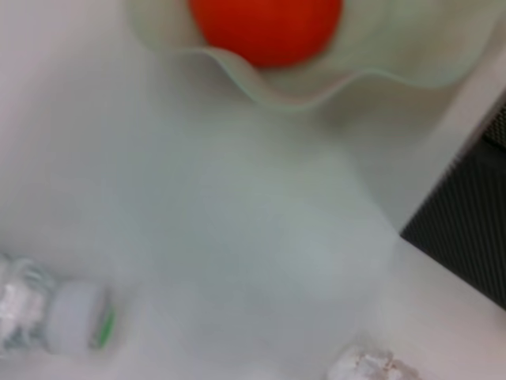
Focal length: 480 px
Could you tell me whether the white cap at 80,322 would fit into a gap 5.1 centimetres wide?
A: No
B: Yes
B
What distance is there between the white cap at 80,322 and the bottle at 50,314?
1.7 centimetres.
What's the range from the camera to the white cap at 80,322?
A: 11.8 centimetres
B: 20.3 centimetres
B
